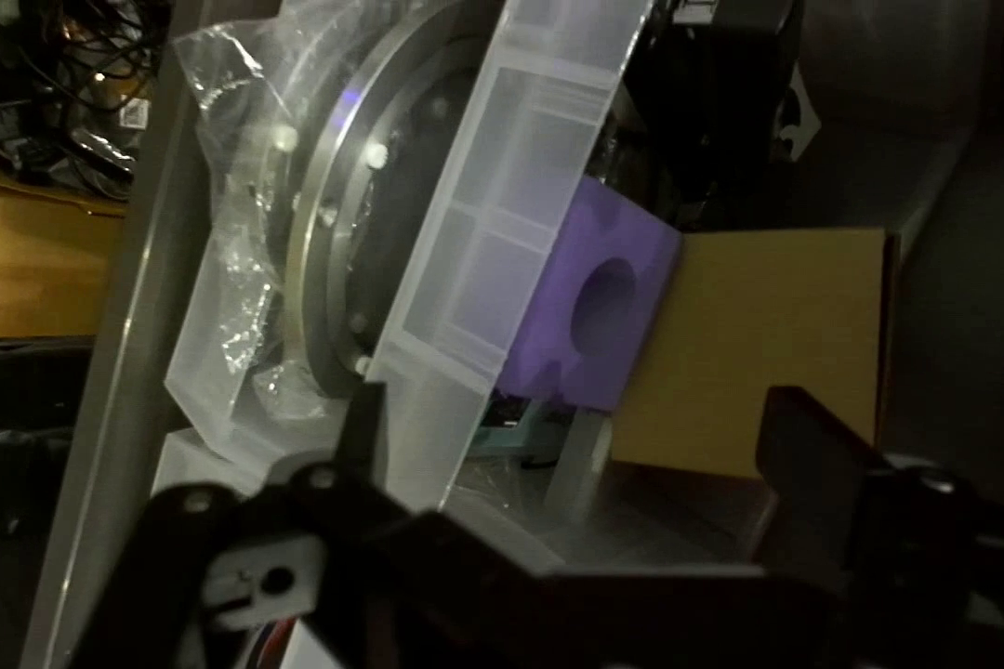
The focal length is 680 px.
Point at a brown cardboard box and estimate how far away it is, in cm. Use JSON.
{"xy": [756, 343], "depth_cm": 26.7}
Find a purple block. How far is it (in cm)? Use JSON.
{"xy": [600, 298], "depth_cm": 24.7}
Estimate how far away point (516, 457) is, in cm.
34.0
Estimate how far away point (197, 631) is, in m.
0.082
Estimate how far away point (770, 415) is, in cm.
15.8
